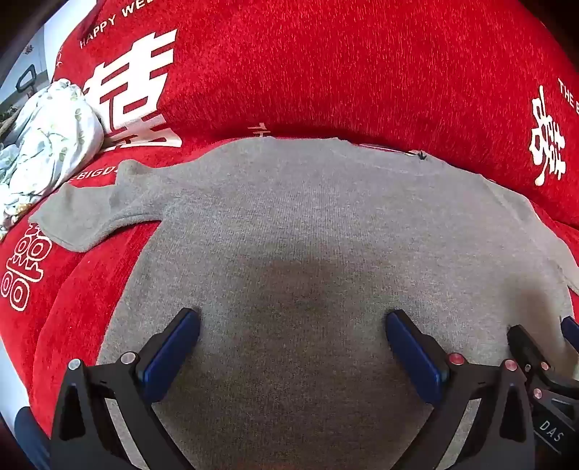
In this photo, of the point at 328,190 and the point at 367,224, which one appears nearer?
the point at 367,224

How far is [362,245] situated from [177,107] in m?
0.370

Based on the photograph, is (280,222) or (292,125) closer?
(280,222)

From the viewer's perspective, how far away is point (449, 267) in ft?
0.413

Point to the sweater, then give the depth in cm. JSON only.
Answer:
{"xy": [290, 224], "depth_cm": 15.5}

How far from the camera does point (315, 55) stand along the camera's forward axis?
0.216 metres

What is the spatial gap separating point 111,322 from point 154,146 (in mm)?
414

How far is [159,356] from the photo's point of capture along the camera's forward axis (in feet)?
0.217

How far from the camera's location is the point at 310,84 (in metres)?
0.243

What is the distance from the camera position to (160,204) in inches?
6.45

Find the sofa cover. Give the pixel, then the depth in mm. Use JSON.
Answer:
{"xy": [326, 72], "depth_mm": 229}

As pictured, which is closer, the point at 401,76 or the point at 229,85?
the point at 401,76

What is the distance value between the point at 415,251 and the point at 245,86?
0.303 m

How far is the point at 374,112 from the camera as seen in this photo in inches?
10.06

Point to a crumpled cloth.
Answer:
(51, 145)

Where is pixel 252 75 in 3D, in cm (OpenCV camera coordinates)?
(-5.5, -24.3, 24.5)

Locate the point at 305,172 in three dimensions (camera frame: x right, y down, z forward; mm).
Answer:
(14, -73, 212)

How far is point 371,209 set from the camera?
0.169 meters

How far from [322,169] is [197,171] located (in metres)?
0.135

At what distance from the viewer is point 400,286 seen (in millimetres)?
118
